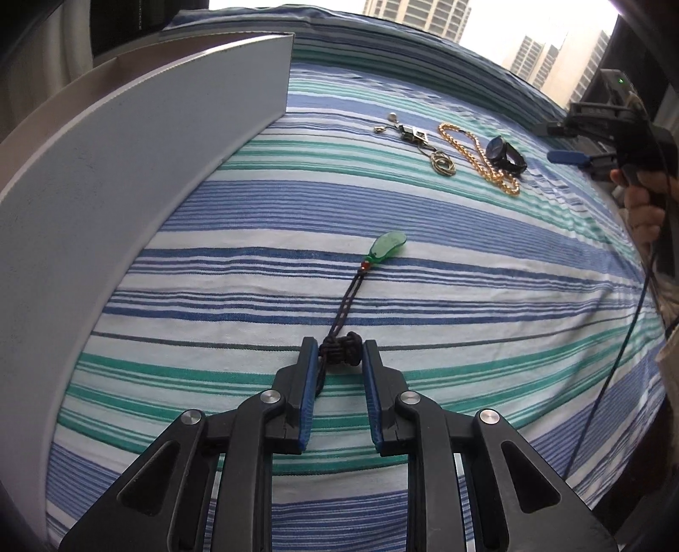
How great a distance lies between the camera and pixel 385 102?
1.061 ft

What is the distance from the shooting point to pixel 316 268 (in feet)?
0.499

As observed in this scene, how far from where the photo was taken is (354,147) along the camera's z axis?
229 millimetres

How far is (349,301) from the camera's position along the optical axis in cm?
14.4

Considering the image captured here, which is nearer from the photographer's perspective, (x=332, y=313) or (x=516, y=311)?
(x=332, y=313)

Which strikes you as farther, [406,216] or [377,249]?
[406,216]

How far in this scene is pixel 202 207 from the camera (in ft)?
0.530

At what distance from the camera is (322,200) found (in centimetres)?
18.2

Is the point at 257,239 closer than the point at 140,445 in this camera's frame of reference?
No

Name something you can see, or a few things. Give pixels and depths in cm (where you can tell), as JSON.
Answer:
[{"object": "grey box", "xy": [127, 170], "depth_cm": 9.8}, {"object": "dark cord", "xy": [346, 306]}, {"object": "gold bead necklace", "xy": [480, 157]}, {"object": "green pendant", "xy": [388, 246], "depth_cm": 16.4}, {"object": "black watch", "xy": [505, 155], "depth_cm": 26.5}]

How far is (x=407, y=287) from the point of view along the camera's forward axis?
15.6 cm

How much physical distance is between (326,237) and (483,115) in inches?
20.71

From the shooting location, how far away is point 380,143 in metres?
0.244

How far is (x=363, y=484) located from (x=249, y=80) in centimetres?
28.0

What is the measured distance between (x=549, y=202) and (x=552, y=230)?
0.250ft

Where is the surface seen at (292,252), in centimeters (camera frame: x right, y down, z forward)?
(-2.7, -1.7, 15.5)

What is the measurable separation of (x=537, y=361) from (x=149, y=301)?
0.260 metres

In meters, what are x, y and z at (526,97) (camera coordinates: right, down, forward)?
(0.501, -0.484, 0.421)
